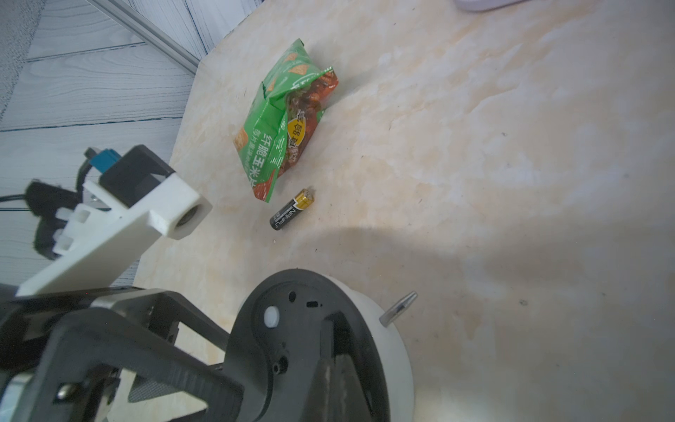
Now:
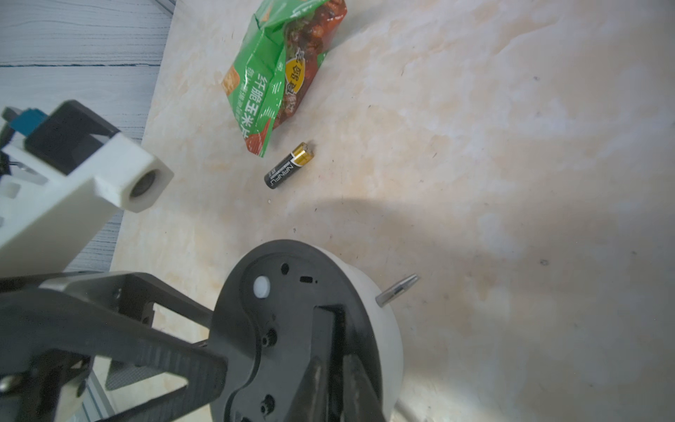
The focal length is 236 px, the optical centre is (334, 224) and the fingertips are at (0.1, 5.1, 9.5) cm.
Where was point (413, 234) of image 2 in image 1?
[404, 274]
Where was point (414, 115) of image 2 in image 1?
[401, 165]
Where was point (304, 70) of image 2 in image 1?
[305, 126]
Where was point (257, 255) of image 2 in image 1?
[266, 286]
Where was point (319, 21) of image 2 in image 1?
[315, 90]
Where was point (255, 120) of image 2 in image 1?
[261, 171]
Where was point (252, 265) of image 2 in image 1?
[262, 296]
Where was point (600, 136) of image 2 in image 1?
[563, 186]
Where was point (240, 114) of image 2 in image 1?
[248, 167]
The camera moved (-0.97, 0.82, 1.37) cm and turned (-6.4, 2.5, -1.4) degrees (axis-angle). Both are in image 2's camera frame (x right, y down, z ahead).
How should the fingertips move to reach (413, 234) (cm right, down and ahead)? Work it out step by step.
In image 1: (404, 274)
Lens distortion: small
Corrected for the turn = (404, 274) rotated by (6.4, -2.5, 1.4) degrees = (391, 248)
Shift in x = 391 − 413 = -22 px
Pixels from centre = 391 − 334 = 57 px
Depth = (focal length × move right − pixels from centre × move ahead) ÷ shift = (236 × (-0.97) − 57 × 1.37) ÷ (-22) = (-228.92 − 78.09) ÷ (-22) = -307.01 ÷ (-22) = 14.0 cm
Right of the camera = (x − centre x) × depth ÷ focal length = (413 − 334) × 14.0 ÷ 236 = 4.7 cm
Down from the camera = (y − centre y) × depth ÷ focal length = (234 − 224) × 14.0 ÷ 236 = 0.6 cm
Offset = (right, down, depth) − fingertips = (4.7, 0.6, 14.0) − (0.1, 5.1, 9.5) = (4.6, -4.5, 4.5) cm
If I closed now, would that point be between the fingertips? no
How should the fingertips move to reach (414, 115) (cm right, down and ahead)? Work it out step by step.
In image 1: (401, 165)
Lens distortion: small, but non-square pixels can throw off triangulation
Depth by eye ≈ 15.2 cm
Right of the camera ≈ 5.2 cm
Down from the camera ≈ -6.5 cm
Offset = (right, down, depth) − fingertips = (5.2, -6.5, 15.2) − (0.1, 5.1, 9.5) = (5.1, -11.6, 5.7) cm
If I closed now, would that point be between the fingertips? no
